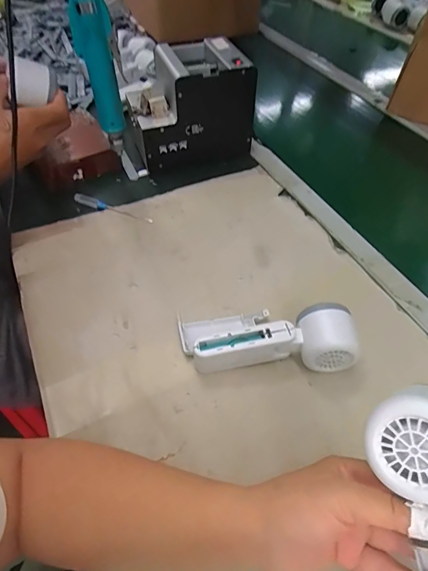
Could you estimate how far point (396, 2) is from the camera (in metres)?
1.127

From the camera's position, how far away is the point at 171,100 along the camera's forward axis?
1.939ft

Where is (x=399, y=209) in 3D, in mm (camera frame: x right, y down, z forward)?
(485, -198, 997)

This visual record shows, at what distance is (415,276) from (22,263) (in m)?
0.939

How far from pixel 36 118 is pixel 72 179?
147mm

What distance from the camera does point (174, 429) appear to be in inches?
14.15

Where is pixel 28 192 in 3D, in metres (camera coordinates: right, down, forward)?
(-0.279, -0.139, 0.573)

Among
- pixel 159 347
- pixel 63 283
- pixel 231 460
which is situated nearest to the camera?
pixel 231 460

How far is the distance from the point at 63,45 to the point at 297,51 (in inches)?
27.00

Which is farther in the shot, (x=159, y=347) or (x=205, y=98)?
(x=205, y=98)

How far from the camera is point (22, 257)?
49.8 cm

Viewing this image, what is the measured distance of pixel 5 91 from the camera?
464 mm

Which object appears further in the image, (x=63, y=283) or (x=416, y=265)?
(x=416, y=265)

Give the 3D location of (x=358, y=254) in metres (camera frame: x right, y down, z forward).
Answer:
(0.195, -0.042, 0.517)

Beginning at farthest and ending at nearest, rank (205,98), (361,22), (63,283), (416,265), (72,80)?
(361,22) → (416,265) → (72,80) → (205,98) → (63,283)

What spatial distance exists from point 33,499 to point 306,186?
535 millimetres

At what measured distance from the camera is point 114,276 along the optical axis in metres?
0.477

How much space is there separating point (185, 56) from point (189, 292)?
1.303 feet

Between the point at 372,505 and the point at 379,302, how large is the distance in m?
0.282

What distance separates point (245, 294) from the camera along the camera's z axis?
468mm

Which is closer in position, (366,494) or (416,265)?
(366,494)

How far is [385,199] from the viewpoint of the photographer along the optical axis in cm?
100.5

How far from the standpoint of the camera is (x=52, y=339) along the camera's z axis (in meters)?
0.421
